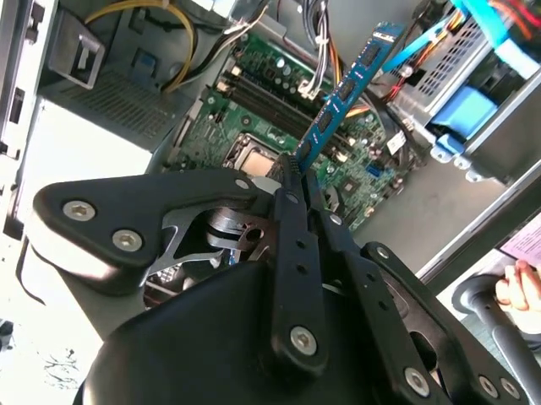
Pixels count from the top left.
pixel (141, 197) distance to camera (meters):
0.089
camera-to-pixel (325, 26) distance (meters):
0.270
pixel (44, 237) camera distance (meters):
0.071
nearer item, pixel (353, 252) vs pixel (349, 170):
pixel (353, 252)
